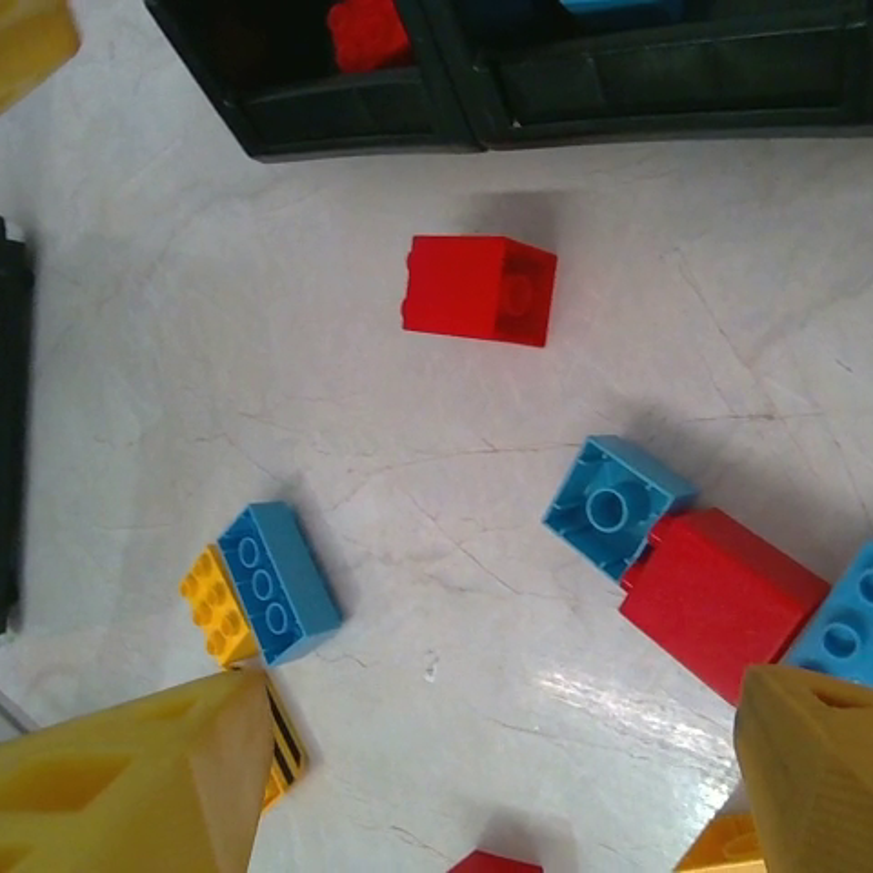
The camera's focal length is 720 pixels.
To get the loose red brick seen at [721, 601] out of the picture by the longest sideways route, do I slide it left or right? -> left
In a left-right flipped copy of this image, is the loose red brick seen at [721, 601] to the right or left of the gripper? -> left
